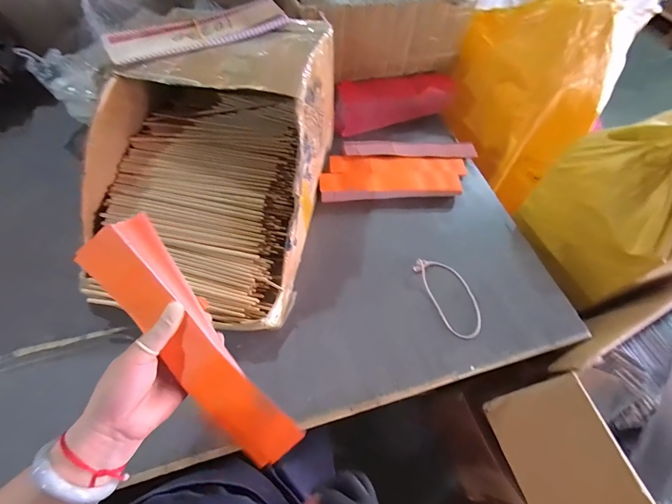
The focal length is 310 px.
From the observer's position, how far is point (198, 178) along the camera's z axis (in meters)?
0.51

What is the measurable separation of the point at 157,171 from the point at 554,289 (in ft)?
2.29

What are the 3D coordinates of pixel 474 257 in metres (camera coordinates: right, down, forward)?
(0.260, 0.010, 0.590)

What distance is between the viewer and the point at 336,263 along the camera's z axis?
0.55 metres

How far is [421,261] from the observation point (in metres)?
0.54

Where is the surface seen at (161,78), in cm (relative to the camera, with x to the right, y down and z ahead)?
(-25.2, -25.1, 45.0)

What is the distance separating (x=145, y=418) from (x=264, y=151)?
409 millimetres

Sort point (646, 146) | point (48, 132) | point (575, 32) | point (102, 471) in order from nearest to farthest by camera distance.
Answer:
point (102, 471)
point (646, 146)
point (575, 32)
point (48, 132)

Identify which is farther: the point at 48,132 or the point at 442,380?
the point at 48,132

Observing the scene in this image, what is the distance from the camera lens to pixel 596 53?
68.1 centimetres

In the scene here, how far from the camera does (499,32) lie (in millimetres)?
722

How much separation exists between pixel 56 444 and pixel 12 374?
29.0 cm

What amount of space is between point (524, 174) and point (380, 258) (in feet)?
2.20

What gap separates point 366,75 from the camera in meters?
0.72

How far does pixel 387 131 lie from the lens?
0.72 metres

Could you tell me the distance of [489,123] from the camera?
81.4cm

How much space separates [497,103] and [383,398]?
2.490 ft

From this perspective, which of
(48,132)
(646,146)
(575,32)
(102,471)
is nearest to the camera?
(102,471)

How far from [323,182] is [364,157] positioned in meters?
0.11

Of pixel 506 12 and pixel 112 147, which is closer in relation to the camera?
pixel 112 147

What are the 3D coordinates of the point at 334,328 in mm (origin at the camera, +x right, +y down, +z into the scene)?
(-3, 122, 499)

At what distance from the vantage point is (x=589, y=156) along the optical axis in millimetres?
545

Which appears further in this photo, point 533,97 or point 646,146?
point 533,97
